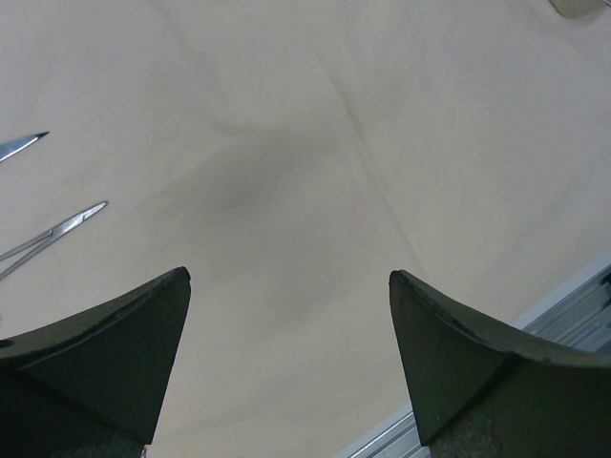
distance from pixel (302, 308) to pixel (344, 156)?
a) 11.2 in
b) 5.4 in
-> b)
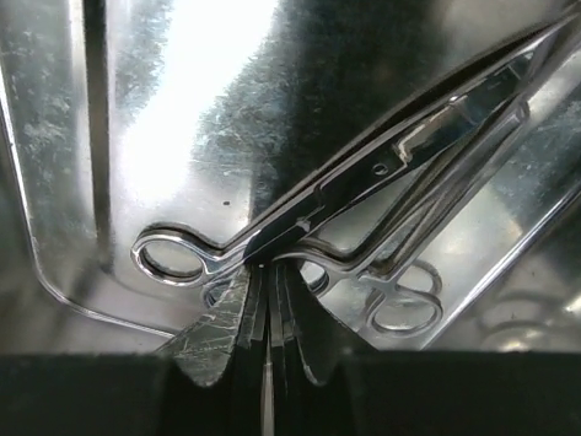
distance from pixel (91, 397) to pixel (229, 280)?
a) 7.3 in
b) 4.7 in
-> b)
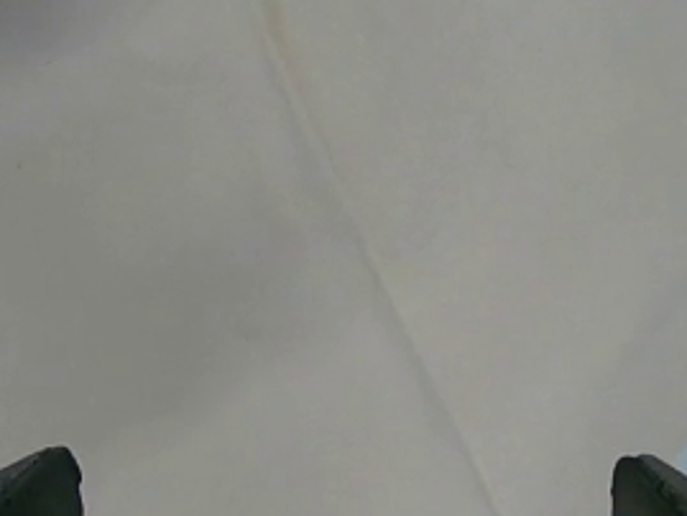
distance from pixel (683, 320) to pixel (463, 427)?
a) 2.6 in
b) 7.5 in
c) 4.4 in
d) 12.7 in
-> c)
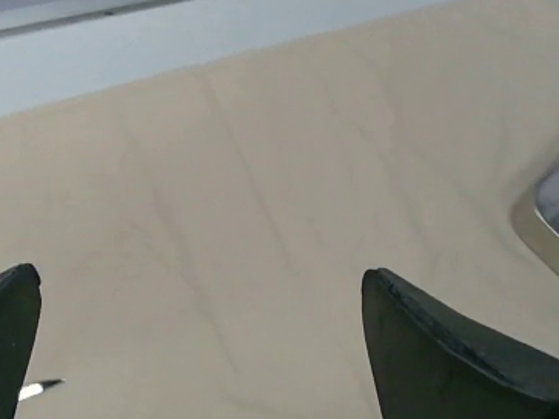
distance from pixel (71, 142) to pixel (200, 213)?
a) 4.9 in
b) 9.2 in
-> a)
